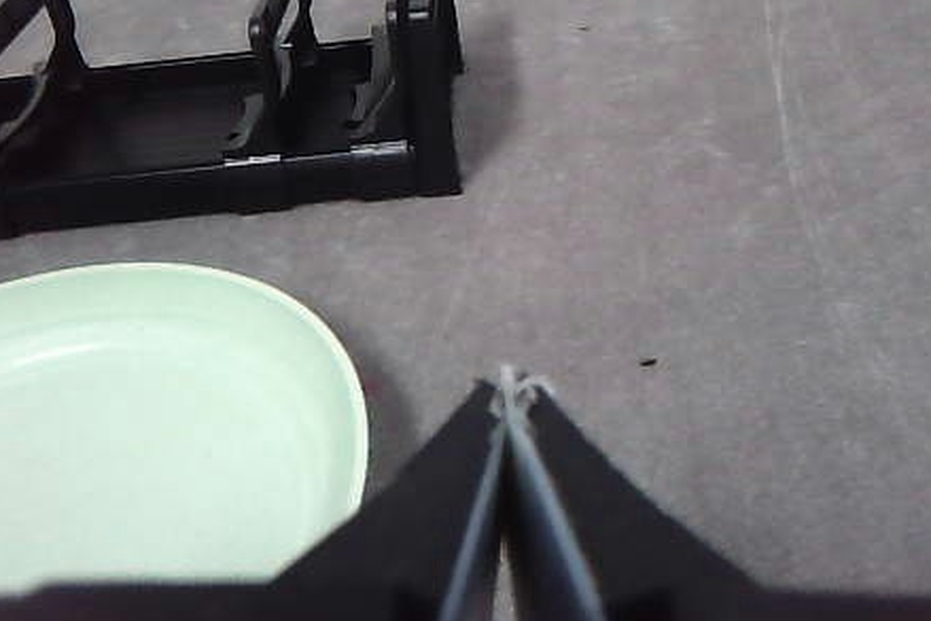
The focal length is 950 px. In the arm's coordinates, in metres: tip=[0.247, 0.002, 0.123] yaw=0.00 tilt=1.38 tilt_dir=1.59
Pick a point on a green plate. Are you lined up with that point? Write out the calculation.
Green plate: at (134, 420)
Where the gripper would land if it went straight down: below the picture
Offset right in the picture ≈ -0.128 m
Offset up in the picture ≈ 0.117 m
Picture right, in the arm's axes = (cos(yaw), sin(yaw)) = (cos(0.00), sin(0.00)) = (1.000, 0.000)
Picture up, in the arm's axes = (-sin(yaw), cos(yaw)) = (0.000, 1.000)
Move = offset right * picture right + offset up * picture up = -0.128 * (1.000, 0.000) + 0.117 * (0.000, 1.000) = (-0.128, 0.117) m
Goal = tip + move = (0.247, 0.002) + (-0.128, 0.117) = (0.119, 0.119) m
Length of the move = sqrt((-0.128)^2 + 0.117^2) = 0.173 m
Lined up (within 0.02 m)? 0.173 >= 0.02, so no
